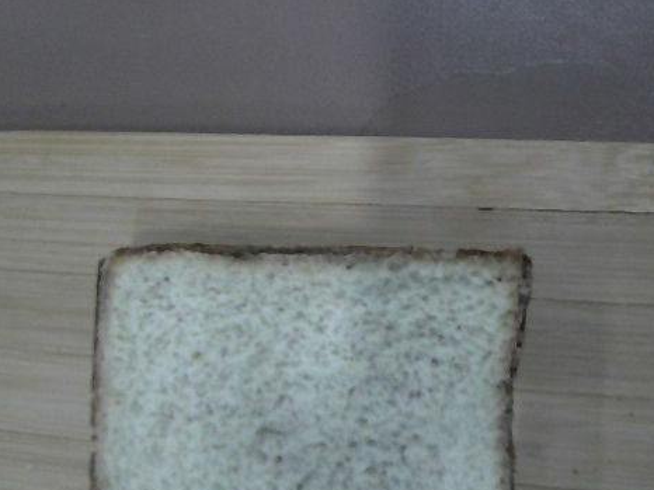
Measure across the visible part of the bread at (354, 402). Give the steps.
True size ≈ 10.3 cm
Endpoints: (93, 400), (511, 404)
Size in the image = √((511 - 93)² + (404 - 400)²) = 418 px
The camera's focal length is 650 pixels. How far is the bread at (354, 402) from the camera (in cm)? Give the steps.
Depth = focal length · true size / size in the image = 650 · 10.3 / 418 = 16.0 cm
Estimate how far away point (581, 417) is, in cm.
15.7
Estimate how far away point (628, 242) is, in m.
0.161
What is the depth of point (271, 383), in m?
0.157
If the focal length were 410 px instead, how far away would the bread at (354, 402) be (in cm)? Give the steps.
Depth = focal length · true size / size in the image = 410 · 10.3 / 418 = 10.1 cm
